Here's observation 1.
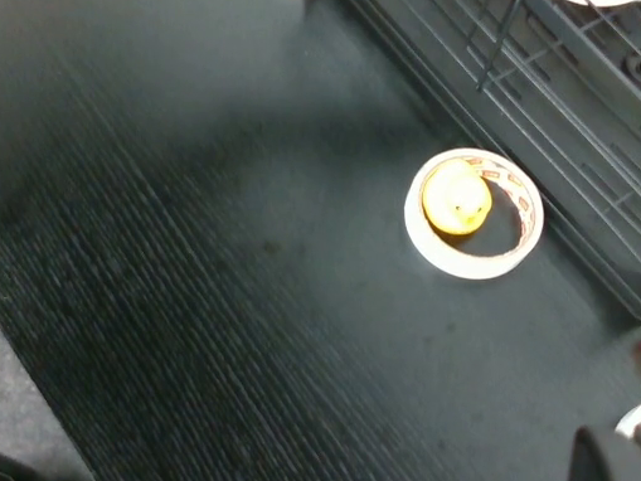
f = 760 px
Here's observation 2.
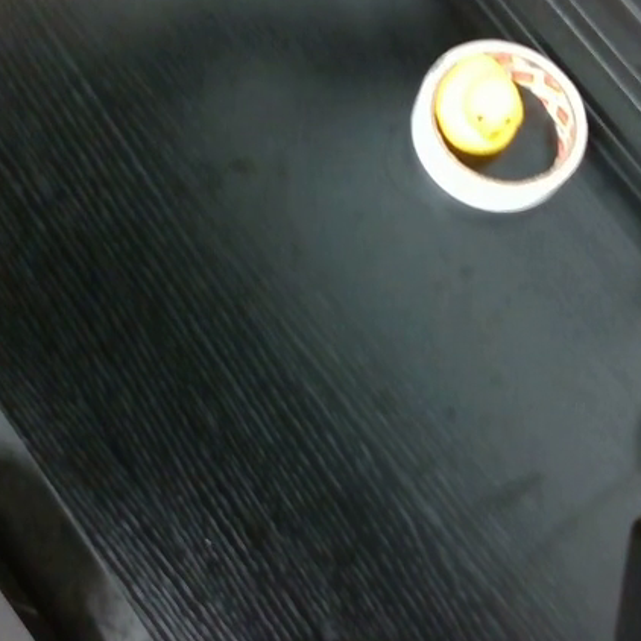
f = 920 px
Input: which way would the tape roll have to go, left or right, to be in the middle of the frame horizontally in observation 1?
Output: left
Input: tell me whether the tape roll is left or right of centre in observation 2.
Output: right
